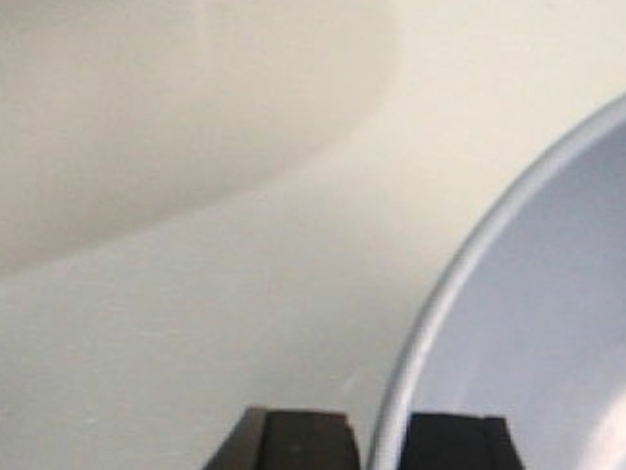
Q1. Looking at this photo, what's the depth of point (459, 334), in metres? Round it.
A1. 0.13 meters

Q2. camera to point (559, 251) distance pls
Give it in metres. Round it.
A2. 0.14 meters

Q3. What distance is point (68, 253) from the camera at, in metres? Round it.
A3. 0.31 meters

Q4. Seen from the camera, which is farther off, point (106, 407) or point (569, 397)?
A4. Point (106, 407)

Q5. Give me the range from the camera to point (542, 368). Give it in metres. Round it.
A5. 0.15 meters

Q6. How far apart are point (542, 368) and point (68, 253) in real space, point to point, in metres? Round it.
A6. 0.19 meters

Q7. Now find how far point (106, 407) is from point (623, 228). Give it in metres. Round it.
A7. 0.20 meters

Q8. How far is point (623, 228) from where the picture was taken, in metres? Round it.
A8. 0.14 meters

